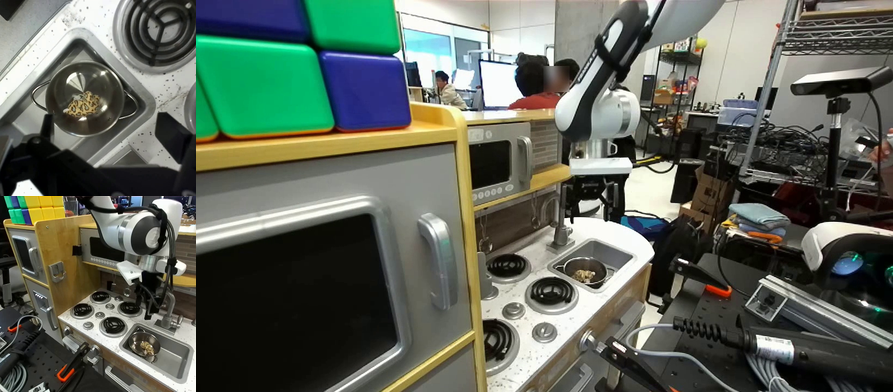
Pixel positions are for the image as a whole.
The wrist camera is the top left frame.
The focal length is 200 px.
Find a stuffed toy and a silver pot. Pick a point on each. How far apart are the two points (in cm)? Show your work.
Stuffed toy: at (85, 106), depth ≈ 33.9 cm
Silver pot: at (61, 84), depth ≈ 33.2 cm
Offset in the image plane ≈ 5.5 cm
Depth offset = 33.9 - 33.2 = 0.7 cm
Total distance = √(offset in the image plane² + depth offset²) = √(5.5² + 0.7²) = 5.5 cm
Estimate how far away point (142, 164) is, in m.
0.34
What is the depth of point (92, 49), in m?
0.30
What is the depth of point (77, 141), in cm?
39.2
